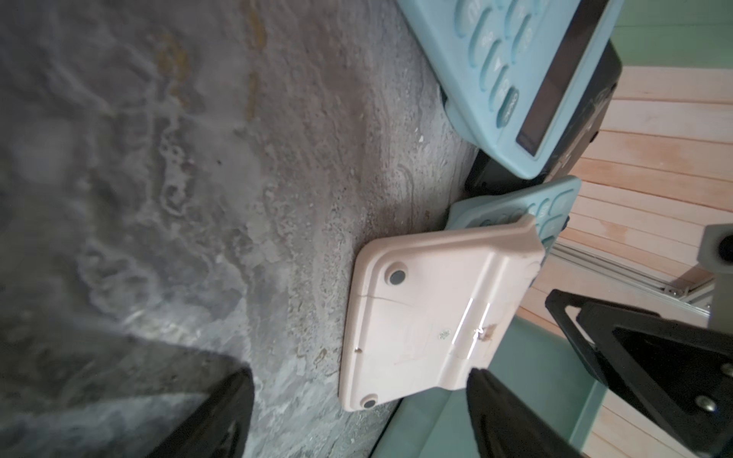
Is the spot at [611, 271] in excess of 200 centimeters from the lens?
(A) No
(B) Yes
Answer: (A)
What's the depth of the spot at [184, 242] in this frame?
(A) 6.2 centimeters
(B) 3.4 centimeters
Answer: (A)
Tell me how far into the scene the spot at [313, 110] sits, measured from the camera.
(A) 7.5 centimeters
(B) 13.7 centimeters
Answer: (A)
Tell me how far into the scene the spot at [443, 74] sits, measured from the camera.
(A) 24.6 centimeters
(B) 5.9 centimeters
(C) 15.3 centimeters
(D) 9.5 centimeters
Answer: (D)
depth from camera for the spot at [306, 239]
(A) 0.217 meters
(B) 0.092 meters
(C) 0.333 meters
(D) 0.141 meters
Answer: (B)
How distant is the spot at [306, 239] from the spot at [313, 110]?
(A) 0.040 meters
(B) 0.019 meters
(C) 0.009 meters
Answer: (A)
